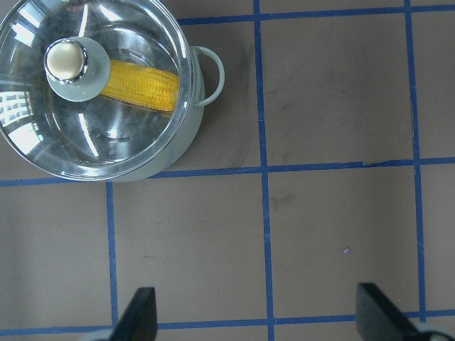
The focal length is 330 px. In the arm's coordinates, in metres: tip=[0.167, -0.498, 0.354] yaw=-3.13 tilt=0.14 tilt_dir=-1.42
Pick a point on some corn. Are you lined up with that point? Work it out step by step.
Corn: pixel (136, 84)
Where the gripper would land: (242, 218)
Offset right in the picture ≈ -0.135 m
Offset up in the picture ≈ 0.185 m
Picture right, in the arm's axes = (cos(yaw), sin(yaw)) = (cos(-3.13), sin(-3.13)) = (-1.000, -0.012)
Picture up, in the arm's axes = (-sin(yaw), cos(yaw)) = (0.012, -1.000)
Move = offset right · picture right + offset up · picture up = -0.135 · (-1.000, -0.012) + 0.185 · (0.012, -1.000) = (0.137, -0.183) m
Goal = tip + move = (0.167, -0.498) + (0.137, -0.183) = (0.304, -0.681) m
Length of the move = √(0.137² + (-0.183)²) = 0.229 m
Lined up (within 0.02 m)? 0.229 ≥ 0.02, so no
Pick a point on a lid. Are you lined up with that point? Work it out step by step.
Lid: pixel (89, 135)
Where the gripper would land: (242, 218)
Offset right in the picture ≈ -0.207 m
Offset up in the picture ≈ 0.123 m
Picture right, in the arm's axes = (cos(yaw), sin(yaw)) = (cos(-3.13), sin(-3.13)) = (-1.000, -0.012)
Picture up, in the arm's axes = (-sin(yaw), cos(yaw)) = (0.012, -1.000)
Move = offset right · picture right + offset up · picture up = -0.207 · (-1.000, -0.012) + 0.123 · (0.012, -1.000) = (0.208, -0.121) m
Goal = tip + move = (0.167, -0.498) + (0.208, -0.121) = (0.375, -0.619) m
Length of the move = √(0.208² + (-0.121)²) = 0.241 m
Lined up (within 0.02 m)? 0.241 ≥ 0.02, so no
